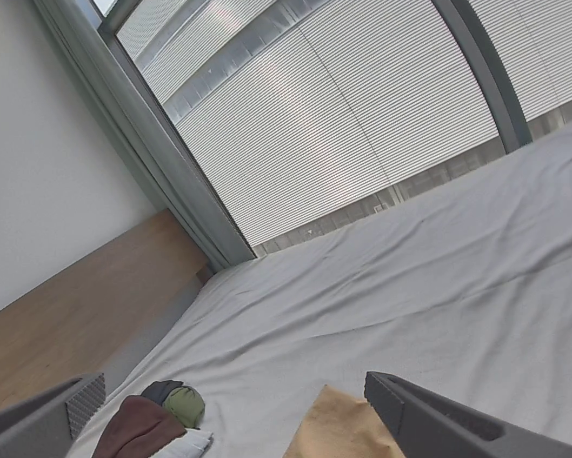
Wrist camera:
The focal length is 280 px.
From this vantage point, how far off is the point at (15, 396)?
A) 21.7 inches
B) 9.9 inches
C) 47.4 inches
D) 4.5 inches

A

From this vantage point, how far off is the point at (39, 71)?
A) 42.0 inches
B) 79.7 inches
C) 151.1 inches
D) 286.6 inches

A

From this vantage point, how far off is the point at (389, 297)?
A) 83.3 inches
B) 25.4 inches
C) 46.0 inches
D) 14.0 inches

B

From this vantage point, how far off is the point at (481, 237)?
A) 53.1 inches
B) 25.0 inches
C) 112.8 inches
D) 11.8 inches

B

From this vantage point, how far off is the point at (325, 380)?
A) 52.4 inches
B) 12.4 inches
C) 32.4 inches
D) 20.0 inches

D

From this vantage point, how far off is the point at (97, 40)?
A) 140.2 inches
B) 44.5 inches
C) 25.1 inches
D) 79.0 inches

B

